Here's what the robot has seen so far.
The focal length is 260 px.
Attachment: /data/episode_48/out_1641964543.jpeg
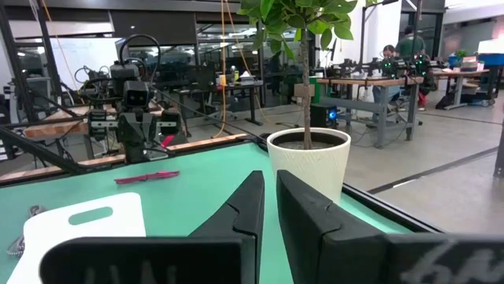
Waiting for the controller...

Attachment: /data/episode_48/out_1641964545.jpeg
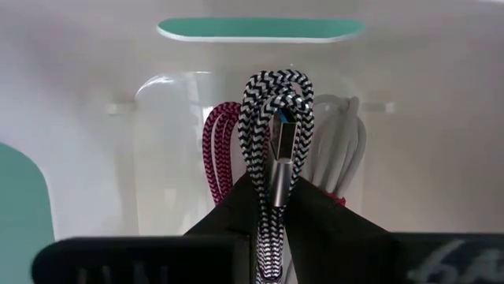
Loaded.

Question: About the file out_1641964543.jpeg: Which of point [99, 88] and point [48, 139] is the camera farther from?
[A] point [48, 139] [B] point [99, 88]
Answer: A

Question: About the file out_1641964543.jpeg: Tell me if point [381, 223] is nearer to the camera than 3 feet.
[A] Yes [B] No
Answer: A

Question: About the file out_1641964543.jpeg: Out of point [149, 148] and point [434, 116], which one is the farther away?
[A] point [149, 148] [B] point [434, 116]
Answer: B

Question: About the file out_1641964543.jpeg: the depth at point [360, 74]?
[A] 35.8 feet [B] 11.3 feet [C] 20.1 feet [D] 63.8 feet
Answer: B

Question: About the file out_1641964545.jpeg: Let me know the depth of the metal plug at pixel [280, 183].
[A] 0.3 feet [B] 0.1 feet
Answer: A

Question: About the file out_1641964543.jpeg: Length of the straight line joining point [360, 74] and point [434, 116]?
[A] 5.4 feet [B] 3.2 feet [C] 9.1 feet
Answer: A

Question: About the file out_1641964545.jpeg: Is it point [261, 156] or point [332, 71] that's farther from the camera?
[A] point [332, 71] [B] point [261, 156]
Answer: A

